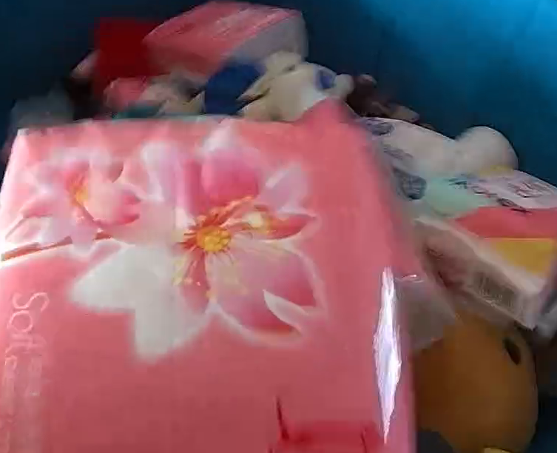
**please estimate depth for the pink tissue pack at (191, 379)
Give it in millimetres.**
78 mm

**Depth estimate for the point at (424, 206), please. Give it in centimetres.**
22.1 cm

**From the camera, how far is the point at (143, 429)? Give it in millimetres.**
72 mm

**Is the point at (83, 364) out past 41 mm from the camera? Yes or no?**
Yes

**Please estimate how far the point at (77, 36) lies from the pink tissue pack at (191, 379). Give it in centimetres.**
47.0 cm

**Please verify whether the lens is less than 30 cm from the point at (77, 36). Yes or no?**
No

